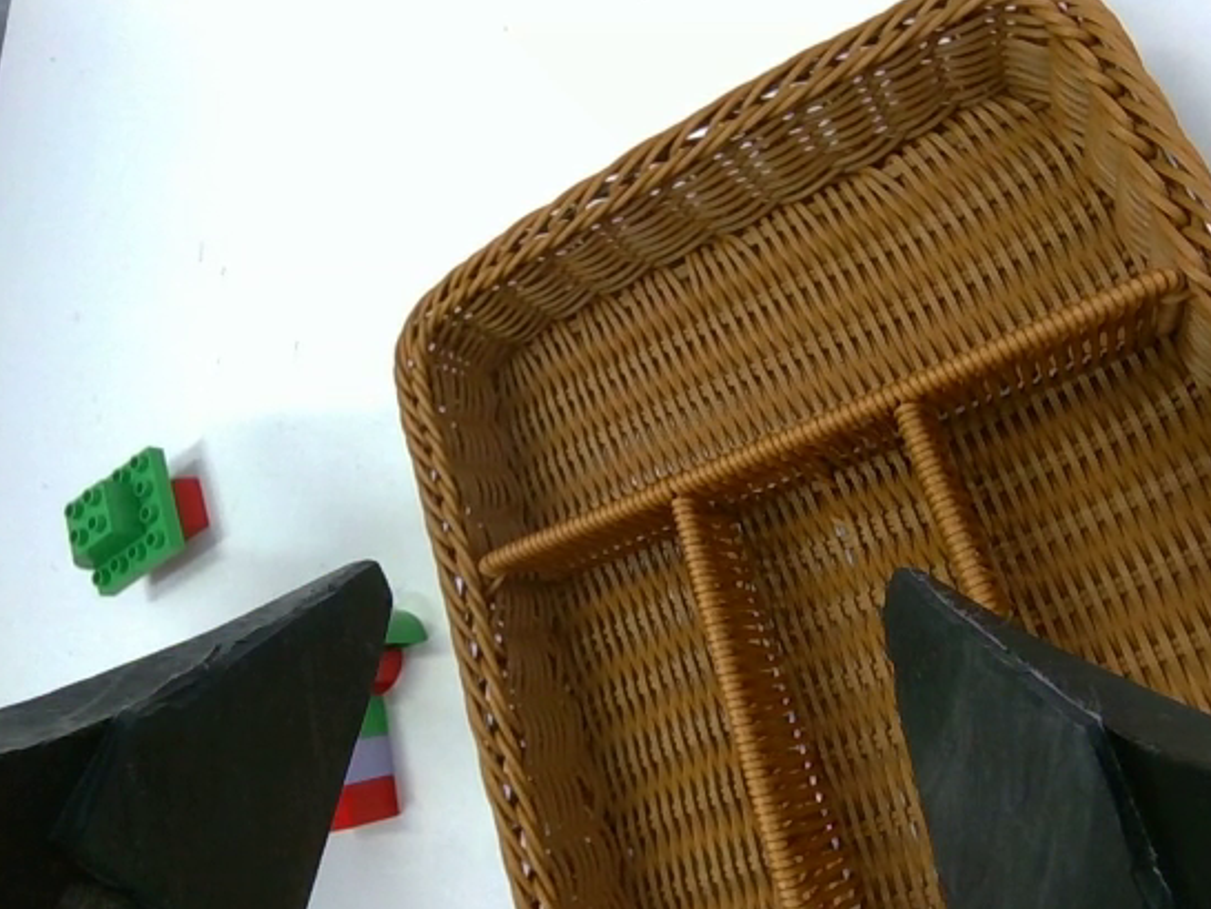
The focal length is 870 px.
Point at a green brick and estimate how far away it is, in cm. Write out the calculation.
Location: (125, 528)
Endpoints: (74, 558), (172, 493)
Size in the image = √((172 − 74)² + (558 − 493)²) = 118 px
Real size ≈ 6.1 cm
Distance = focal length × real size / size in the image = 870 × 6.1 / 118 = 45.0 cm
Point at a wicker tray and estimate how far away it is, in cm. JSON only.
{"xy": [928, 304], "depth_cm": 32.9}
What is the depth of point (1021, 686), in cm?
9.2
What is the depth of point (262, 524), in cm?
47.9
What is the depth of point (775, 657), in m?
0.327
